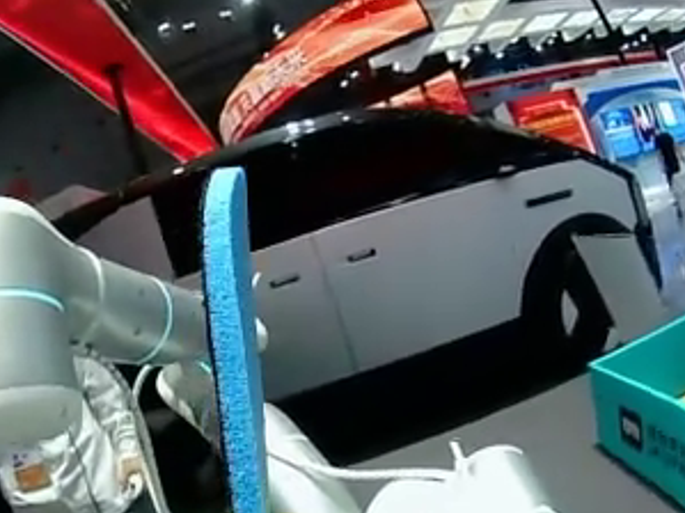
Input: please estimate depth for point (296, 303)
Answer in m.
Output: That's 2.579 meters.
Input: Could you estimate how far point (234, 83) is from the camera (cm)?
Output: I'd estimate 625.0 centimeters.
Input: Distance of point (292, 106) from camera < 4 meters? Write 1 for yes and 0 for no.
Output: 0
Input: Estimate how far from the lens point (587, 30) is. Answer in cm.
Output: I'd estimate 676.0 centimeters.
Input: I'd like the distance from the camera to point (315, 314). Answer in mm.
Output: Point (315, 314) sits about 2590 millimeters away.
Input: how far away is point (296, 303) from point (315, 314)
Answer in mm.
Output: It comes to 116 millimeters.
